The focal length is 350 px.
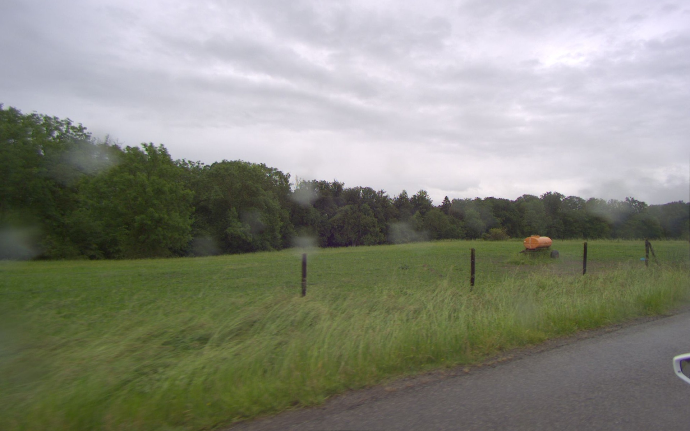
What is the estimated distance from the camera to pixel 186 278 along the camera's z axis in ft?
42.8

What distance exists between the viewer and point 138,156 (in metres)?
37.2

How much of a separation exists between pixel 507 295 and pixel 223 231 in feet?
221

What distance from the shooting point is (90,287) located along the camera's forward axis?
35.7ft

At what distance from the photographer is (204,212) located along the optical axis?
2991 inches

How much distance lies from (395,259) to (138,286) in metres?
12.9

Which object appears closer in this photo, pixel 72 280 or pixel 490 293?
pixel 490 293

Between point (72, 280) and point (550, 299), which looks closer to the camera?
point (550, 299)

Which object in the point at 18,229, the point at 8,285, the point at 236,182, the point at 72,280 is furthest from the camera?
the point at 236,182

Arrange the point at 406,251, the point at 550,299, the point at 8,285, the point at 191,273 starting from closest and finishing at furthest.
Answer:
the point at 550,299 < the point at 8,285 < the point at 191,273 < the point at 406,251

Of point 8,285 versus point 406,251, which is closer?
point 8,285

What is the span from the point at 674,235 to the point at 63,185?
84.0 meters

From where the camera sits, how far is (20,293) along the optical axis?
32.9 feet

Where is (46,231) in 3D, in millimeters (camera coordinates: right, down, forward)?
(-37292, 1563, 43820)

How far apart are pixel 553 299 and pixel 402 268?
8.67 m

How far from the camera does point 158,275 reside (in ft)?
47.1

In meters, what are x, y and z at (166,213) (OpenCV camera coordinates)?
(-20.09, -0.48, 39.24)

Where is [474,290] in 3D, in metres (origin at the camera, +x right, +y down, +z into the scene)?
(2.82, 1.55, 7.85)

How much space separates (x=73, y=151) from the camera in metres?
45.7

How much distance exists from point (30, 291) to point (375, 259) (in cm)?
1448

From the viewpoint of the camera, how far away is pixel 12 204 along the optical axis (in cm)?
4361

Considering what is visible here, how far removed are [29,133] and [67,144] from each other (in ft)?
12.5

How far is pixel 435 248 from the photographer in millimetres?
28130
